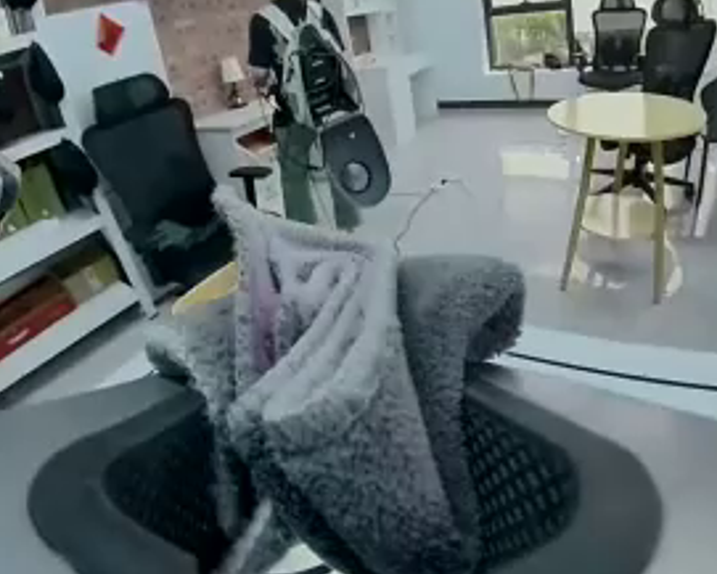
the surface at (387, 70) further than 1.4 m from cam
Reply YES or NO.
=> YES
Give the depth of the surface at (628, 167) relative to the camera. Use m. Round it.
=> approximately 2.23 m
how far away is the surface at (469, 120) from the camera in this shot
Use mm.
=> approximately 3980 mm
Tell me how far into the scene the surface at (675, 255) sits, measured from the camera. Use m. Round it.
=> approximately 1.71 m
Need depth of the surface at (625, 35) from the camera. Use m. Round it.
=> approximately 2.82 m
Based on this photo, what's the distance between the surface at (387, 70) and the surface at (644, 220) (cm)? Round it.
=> approximately 263 cm
